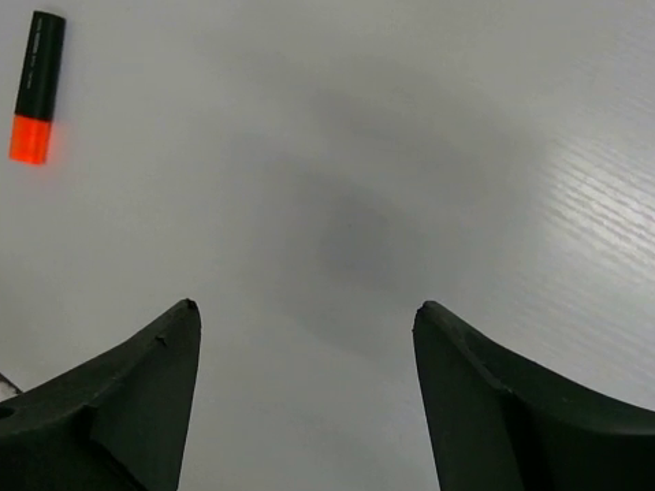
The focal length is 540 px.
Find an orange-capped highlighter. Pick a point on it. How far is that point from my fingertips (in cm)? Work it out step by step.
Where the fingertips would meet: pixel (307, 312), depth ≈ 14.9 cm
Orange-capped highlighter: pixel (36, 100), depth ≈ 36.8 cm
Forward = object depth - fingertip depth = 36.8 - 14.9 = 21.9 cm
Right of the fingertips ≈ -19.1 cm
Down from the fingertips ≈ -11.4 cm
Distance = √(forward² + right² + down²) = √(21.9² + (-19.1)² + (-11.4)²) = 31.2 cm
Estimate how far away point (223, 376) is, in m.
0.354
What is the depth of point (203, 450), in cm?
36.6
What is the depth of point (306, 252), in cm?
32.5
